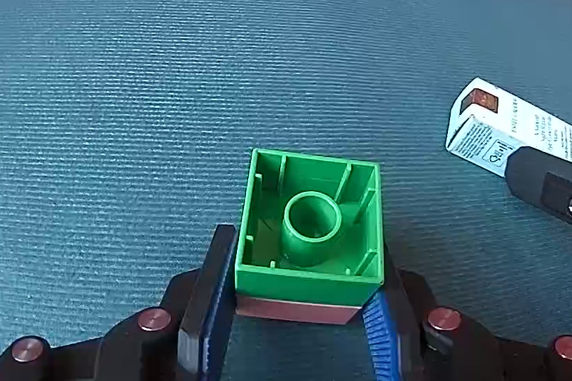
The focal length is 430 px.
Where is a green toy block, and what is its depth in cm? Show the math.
Pixel: (306, 198)
Edge pixels: (305, 302), (324, 157)
Size in the image = sqrt((324 - 305)^2 + (302 - 157)^2) = 146 px
True size: about 3.4 cm
Depth = focal length * true size / size in the image = 430 * 3.4 / 146 = 10.0 cm
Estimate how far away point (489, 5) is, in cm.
26.3
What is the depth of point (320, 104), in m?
0.174
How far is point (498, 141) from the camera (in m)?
0.151
